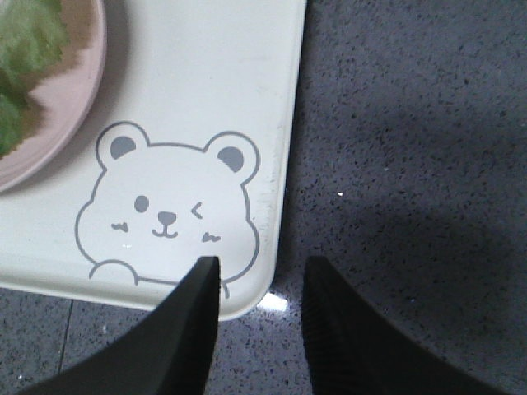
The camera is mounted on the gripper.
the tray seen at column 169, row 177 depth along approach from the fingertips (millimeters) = 136
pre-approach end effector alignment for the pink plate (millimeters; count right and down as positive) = (-125, -28)
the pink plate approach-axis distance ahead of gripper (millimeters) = 160
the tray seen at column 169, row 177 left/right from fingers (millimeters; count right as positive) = -57
